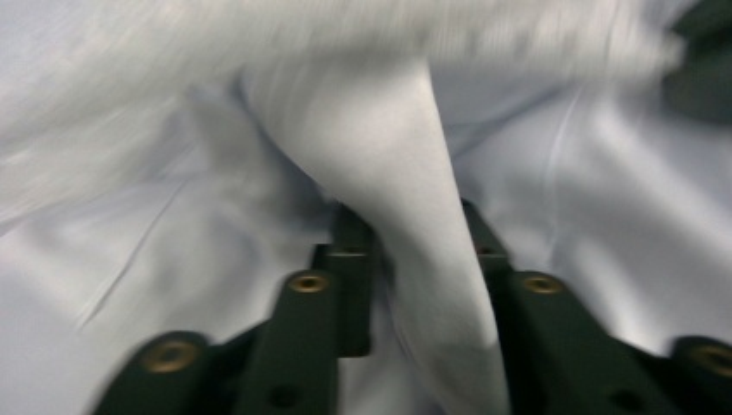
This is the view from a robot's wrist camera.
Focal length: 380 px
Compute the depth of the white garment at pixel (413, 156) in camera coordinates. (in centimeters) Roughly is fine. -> 9 centimeters.
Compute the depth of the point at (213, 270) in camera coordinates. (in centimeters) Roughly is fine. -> 14 centimeters.
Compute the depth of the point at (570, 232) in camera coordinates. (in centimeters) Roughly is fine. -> 16 centimeters.
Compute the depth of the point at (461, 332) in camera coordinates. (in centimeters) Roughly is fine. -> 8 centimeters.
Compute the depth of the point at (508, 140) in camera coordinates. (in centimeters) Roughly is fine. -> 16 centimeters.
